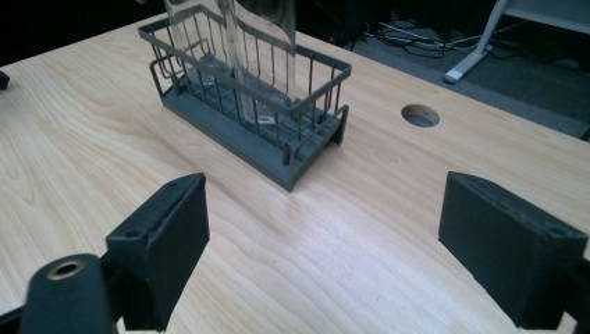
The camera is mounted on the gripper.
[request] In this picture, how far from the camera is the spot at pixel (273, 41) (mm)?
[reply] 255mm
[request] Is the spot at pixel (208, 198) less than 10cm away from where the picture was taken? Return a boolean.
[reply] false
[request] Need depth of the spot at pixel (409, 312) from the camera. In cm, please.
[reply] 23.3cm
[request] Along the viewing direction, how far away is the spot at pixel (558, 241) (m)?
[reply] 0.060m
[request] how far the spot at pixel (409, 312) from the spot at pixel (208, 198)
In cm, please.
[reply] 20.7cm
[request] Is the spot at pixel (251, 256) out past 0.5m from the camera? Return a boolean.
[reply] false
